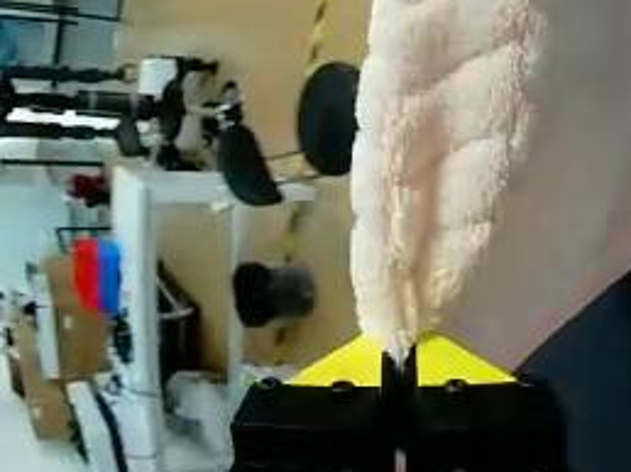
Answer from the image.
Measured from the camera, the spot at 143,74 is 2.7 m away.
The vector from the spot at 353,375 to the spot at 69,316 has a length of 2.6 m.
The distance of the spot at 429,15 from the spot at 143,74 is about 2.9 m.
